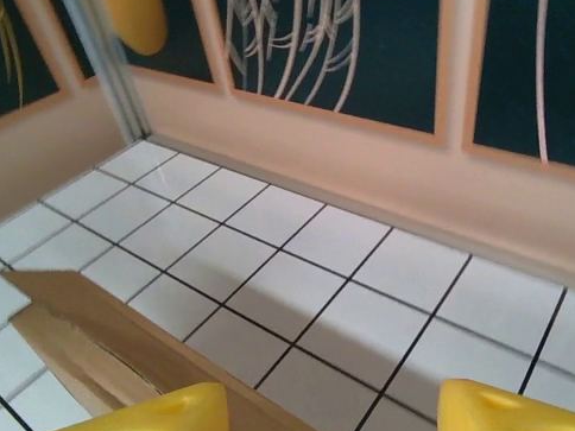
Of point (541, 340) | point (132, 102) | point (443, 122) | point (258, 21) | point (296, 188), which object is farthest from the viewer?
point (132, 102)

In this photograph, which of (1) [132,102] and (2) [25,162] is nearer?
(2) [25,162]

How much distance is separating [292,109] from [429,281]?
28.7 cm

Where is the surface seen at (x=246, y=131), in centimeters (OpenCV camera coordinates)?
(-6.0, -12.5, 70.9)

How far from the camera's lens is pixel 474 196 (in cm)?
50.8

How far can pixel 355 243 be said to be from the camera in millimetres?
551

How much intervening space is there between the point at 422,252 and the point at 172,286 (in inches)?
11.33

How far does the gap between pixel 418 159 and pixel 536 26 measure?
18.7cm

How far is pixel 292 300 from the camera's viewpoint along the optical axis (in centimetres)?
49.9

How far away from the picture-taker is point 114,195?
2.363 ft

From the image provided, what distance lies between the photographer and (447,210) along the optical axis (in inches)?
21.33

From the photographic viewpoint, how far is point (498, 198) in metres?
0.49

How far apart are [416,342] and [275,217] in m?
0.26

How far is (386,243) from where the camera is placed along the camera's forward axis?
1.778 ft

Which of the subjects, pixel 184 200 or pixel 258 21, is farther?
pixel 184 200

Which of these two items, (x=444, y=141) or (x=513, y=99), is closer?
(x=513, y=99)

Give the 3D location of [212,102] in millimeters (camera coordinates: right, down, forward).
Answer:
(-113, -171, 727)

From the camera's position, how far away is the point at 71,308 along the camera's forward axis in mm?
287

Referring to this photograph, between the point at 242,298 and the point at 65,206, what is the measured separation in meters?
0.36

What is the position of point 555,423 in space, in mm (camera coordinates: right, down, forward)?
(40, 31, 66)

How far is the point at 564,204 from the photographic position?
444mm

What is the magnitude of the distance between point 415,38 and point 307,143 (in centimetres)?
22.0

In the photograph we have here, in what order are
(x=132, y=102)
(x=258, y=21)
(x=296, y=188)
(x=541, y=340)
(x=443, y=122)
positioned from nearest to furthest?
1. (x=541, y=340)
2. (x=443, y=122)
3. (x=258, y=21)
4. (x=296, y=188)
5. (x=132, y=102)
